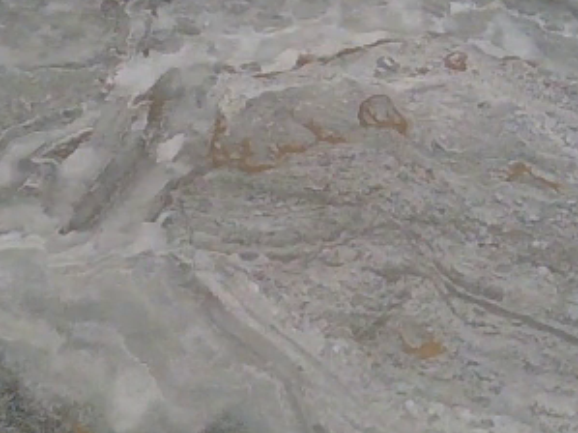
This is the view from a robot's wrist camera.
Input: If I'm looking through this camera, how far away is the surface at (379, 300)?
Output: 18 centimeters
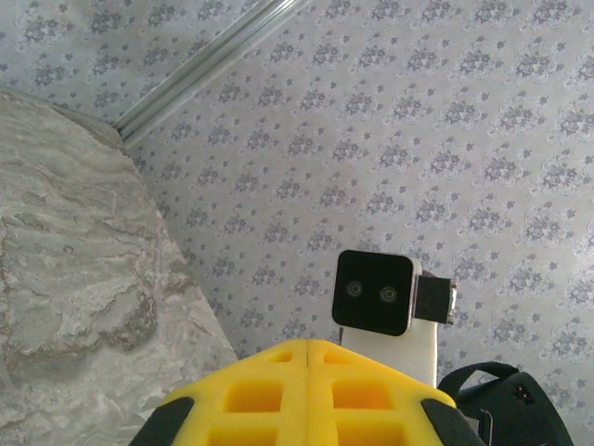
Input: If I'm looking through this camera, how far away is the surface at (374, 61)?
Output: 66 centimeters
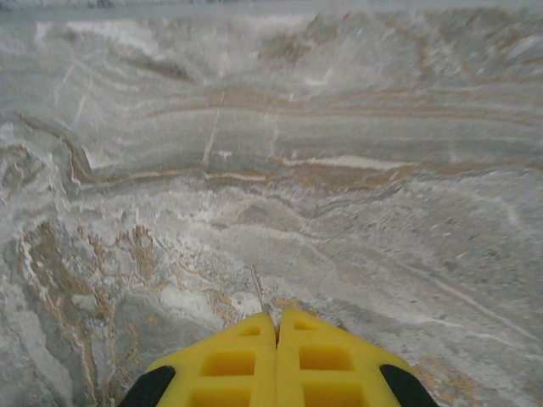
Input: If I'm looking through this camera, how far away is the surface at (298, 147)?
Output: 19 centimeters
